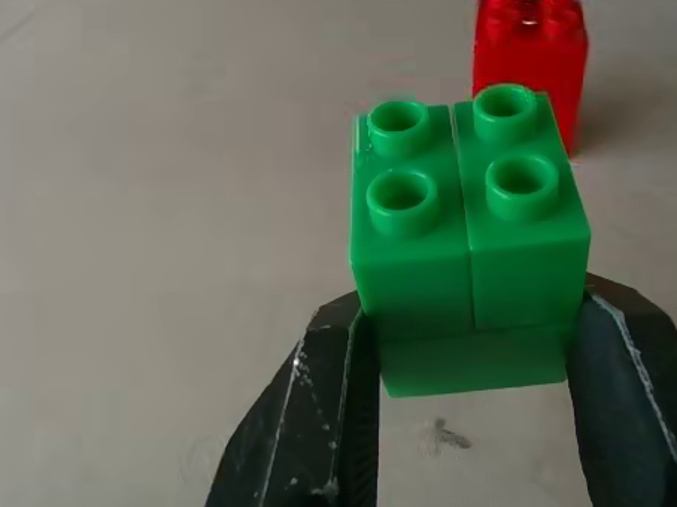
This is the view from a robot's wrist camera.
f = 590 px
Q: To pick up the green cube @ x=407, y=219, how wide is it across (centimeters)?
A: 1.6 centimeters
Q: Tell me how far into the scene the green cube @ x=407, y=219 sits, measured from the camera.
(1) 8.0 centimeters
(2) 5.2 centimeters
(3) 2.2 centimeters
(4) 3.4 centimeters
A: 1
